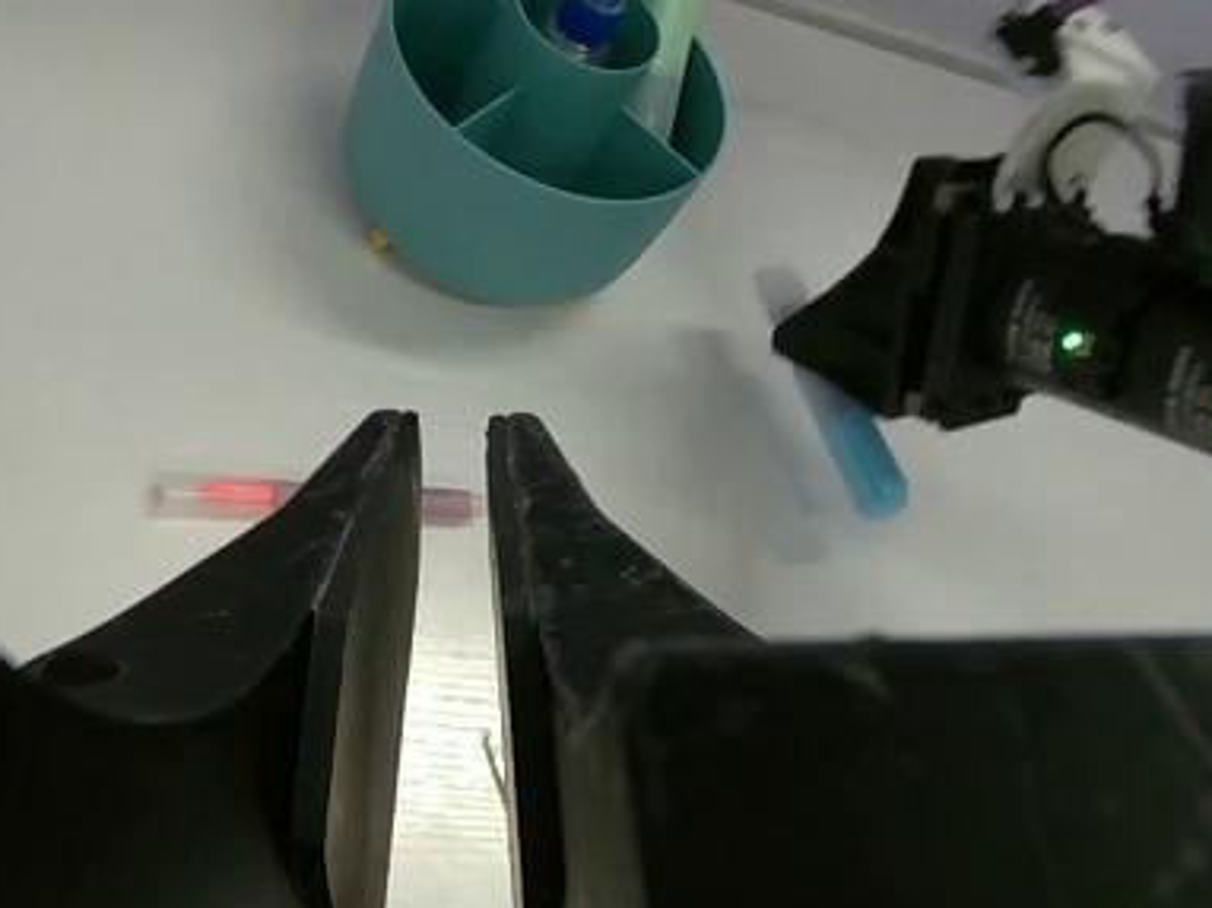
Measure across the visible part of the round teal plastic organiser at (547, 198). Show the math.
Real span ~ 14.1 cm
Opposite edges: (385, 19), (655, 235)
Apparent span = sqrt((655 - 385)**2 + (235 - 19)**2) = 346 px
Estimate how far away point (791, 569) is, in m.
0.52
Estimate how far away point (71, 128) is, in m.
0.51
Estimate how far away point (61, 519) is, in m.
0.42
